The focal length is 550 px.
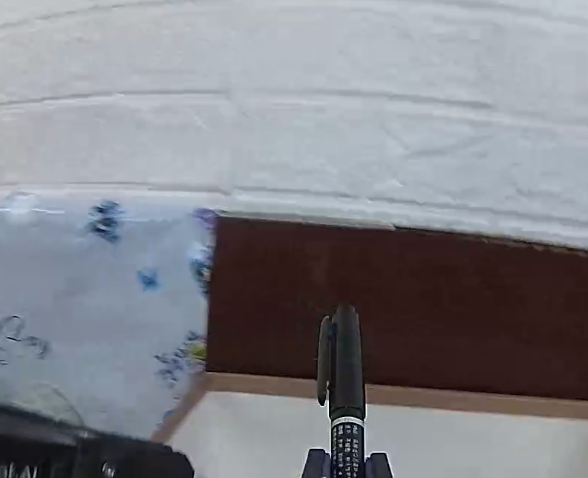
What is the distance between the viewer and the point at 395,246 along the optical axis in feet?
1.19

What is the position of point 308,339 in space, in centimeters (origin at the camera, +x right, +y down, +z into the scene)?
(1.0, 7.0, 38.5)

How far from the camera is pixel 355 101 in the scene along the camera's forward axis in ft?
1.27

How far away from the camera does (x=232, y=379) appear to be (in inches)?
15.50

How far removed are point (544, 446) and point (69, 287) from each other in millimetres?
388

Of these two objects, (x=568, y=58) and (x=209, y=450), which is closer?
(x=568, y=58)

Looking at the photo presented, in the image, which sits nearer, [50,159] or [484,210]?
[484,210]

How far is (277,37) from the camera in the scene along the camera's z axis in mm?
392

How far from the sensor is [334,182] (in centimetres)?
40.0

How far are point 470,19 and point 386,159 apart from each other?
120 mm

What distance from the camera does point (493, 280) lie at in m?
0.35

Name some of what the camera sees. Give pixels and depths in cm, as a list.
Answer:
- open cardboard box (424, 395): 36.1 cm
- floral bag (38, 310): 44.6 cm
- black pen (347, 398): 13.5 cm

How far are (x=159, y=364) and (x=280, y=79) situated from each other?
23.4 centimetres

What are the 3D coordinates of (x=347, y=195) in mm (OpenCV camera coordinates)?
(38, -32, 399)

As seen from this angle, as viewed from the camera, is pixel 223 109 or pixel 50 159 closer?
pixel 223 109

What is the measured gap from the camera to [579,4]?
0.34 meters

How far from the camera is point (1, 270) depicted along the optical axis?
45.1 centimetres

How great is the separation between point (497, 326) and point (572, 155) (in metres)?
0.14
